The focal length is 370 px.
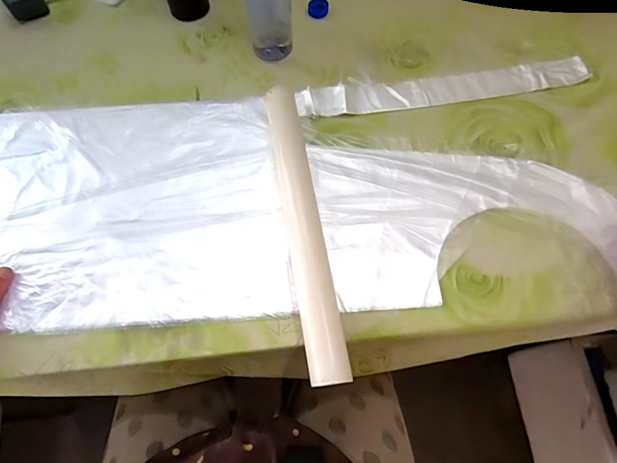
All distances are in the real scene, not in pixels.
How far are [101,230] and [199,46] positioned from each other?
0.32 m

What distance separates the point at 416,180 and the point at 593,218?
197mm

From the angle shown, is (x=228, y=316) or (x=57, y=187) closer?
(x=228, y=316)

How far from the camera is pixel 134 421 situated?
44.0cm

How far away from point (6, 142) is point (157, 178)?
0.23 m

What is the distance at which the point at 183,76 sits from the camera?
535 mm

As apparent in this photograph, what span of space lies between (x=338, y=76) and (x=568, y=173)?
315mm

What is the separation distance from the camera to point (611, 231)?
435 mm

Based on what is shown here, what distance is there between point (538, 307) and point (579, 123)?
0.26m

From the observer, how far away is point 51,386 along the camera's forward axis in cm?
39.7

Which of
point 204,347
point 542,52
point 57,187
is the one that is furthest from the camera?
point 542,52

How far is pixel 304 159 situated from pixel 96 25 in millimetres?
443

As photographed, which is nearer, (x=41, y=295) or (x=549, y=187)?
(x=41, y=295)

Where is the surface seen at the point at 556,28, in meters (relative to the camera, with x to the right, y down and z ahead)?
(0.361, -0.298, 0.569)

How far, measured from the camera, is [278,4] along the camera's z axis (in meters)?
0.48

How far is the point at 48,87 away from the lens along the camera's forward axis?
0.52 meters

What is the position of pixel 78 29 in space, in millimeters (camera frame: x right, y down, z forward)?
(-381, -335, 592)

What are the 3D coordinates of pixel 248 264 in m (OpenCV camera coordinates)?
(-0.070, 0.038, 0.423)

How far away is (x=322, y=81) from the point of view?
52.9 centimetres

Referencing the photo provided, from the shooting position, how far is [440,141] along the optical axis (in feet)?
1.61

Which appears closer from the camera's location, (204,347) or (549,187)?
(204,347)

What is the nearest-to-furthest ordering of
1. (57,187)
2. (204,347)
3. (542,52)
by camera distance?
1. (204,347)
2. (57,187)
3. (542,52)

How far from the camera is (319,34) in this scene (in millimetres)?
575
